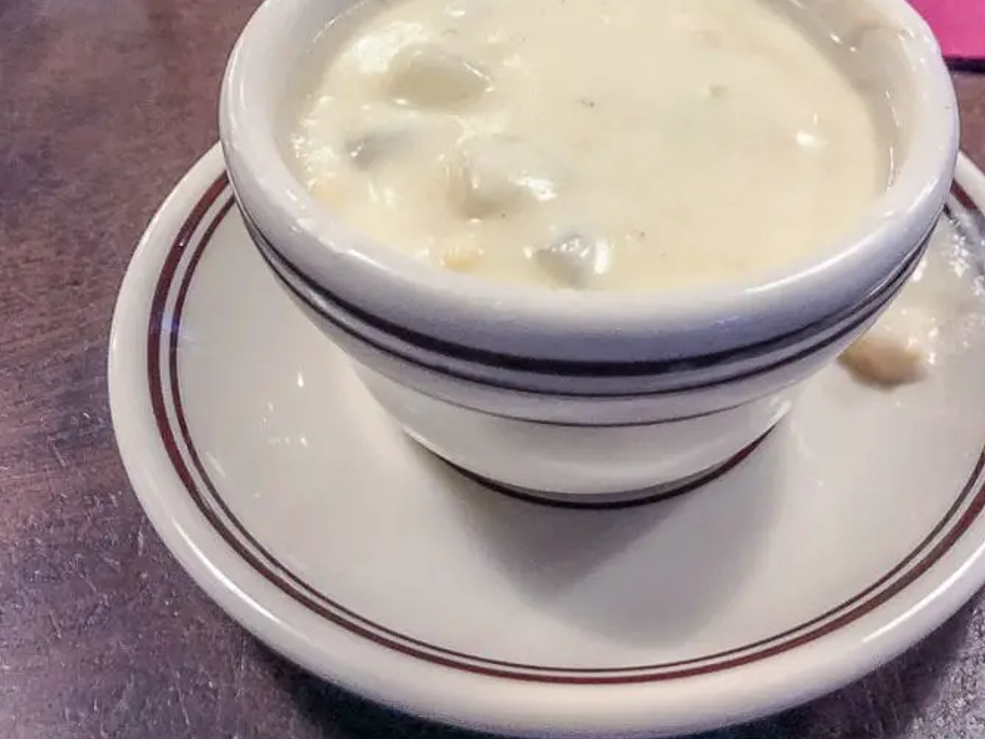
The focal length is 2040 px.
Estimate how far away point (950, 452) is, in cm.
33.3
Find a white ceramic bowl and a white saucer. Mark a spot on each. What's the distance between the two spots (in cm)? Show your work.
White ceramic bowl: pixel (588, 346), depth ≈ 29.7 cm
White saucer: pixel (563, 571), depth ≈ 32.4 cm
Difference in the image plane ≈ 3.9 cm
Depth difference = 32.4 − 29.7 = 2.7 cm
Straight-line distance = √(difference in the image plane² + depth difference²) = √(3.9² + 2.7²) = 4.7 cm
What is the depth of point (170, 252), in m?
0.354
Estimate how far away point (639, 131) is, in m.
0.329
